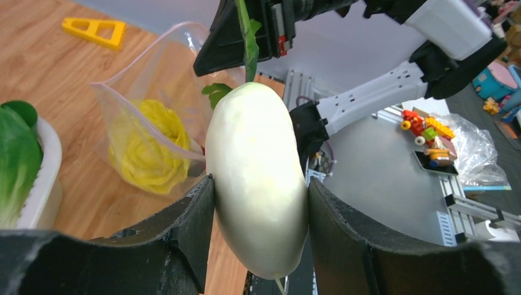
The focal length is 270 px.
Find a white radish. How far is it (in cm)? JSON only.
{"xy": [252, 155], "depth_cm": 13.8}
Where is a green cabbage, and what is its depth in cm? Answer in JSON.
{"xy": [20, 150], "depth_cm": 31.5}
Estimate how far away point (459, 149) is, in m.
1.006
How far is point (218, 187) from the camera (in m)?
0.139
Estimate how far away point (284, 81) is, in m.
0.819
